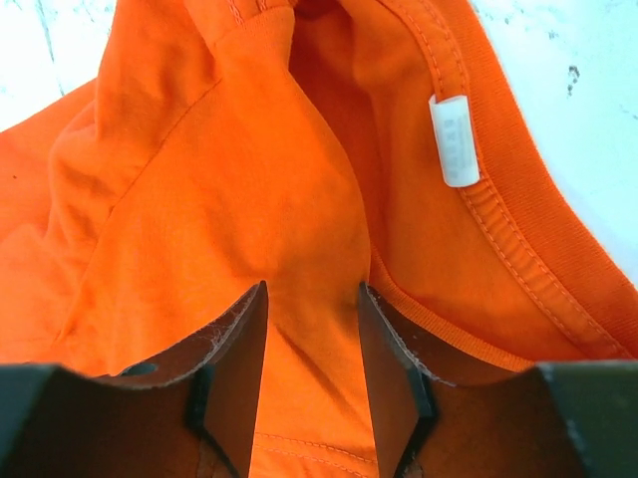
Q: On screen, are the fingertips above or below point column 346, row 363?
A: above
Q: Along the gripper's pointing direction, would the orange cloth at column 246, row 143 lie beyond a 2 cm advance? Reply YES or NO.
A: YES
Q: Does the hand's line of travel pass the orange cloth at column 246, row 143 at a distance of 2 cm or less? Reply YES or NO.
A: NO
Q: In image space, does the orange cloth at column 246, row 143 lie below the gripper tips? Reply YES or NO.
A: NO
